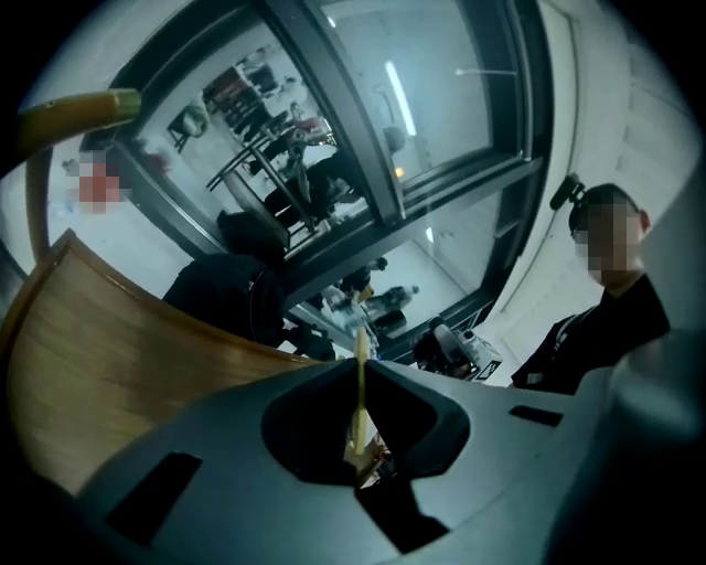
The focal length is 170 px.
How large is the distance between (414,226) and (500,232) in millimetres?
1316

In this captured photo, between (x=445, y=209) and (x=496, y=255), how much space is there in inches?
56.39

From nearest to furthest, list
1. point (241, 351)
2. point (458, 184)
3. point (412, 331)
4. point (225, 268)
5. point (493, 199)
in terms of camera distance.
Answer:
point (241, 351) → point (225, 268) → point (458, 184) → point (493, 199) → point (412, 331)

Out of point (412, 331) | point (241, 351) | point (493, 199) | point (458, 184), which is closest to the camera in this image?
point (241, 351)

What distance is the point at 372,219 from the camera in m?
0.675

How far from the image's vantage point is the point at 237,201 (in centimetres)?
81.4

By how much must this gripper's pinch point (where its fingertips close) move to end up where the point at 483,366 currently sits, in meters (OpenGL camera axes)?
(0.227, -0.108, -0.135)

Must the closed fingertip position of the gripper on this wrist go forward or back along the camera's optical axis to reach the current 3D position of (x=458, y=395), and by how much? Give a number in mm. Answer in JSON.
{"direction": "back", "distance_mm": 55}

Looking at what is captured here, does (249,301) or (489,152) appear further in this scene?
(489,152)

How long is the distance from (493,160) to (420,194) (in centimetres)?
47.0

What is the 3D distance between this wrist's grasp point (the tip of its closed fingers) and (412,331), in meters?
2.081

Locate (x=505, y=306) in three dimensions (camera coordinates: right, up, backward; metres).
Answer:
(2.461, -0.434, -2.206)

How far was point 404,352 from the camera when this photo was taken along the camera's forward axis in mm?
1961

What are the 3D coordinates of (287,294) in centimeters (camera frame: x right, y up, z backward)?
(-28.6, -5.8, -65.3)

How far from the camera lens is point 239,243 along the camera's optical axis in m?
0.598

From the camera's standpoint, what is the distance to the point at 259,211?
995 millimetres

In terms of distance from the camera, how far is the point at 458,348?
0.240 m

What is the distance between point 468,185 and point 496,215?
3.051 ft

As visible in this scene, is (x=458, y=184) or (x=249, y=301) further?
(x=458, y=184)

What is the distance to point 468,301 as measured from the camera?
73.49 inches

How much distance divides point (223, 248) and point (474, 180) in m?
1.061

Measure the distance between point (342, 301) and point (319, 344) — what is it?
25.65 inches

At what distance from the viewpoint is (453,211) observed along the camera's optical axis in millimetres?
610

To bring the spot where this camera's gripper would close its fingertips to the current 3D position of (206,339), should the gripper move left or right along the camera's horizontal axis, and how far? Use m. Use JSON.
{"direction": "left", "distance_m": 0.202}

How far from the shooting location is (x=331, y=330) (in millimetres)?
1181

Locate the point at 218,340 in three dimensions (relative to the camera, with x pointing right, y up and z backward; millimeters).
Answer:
(-188, -82, -182)

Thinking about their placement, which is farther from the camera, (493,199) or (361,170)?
(493,199)
